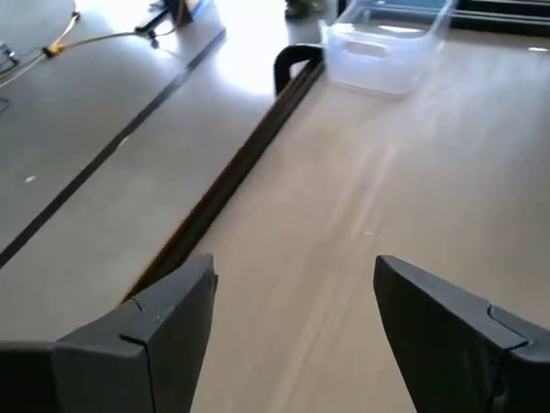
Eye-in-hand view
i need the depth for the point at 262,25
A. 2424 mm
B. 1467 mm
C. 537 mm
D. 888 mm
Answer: A. 2424 mm
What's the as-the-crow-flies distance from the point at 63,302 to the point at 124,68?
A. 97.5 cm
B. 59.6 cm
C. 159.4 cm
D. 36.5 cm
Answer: C. 159.4 cm
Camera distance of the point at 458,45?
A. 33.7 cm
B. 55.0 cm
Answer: B. 55.0 cm
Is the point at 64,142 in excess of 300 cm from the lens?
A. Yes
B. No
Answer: B. No
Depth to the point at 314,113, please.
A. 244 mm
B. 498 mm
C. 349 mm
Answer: B. 498 mm
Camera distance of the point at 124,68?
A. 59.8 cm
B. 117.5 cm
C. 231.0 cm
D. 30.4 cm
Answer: C. 231.0 cm
